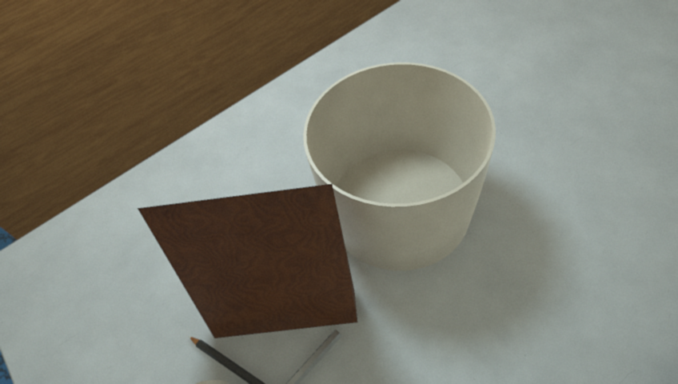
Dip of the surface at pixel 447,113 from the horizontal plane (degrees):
87
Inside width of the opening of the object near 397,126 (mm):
163
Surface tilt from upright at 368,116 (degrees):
4
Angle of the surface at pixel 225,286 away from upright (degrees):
10
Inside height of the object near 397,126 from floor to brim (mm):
122
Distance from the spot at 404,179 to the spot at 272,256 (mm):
211
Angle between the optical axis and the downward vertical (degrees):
35
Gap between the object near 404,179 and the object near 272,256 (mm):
24
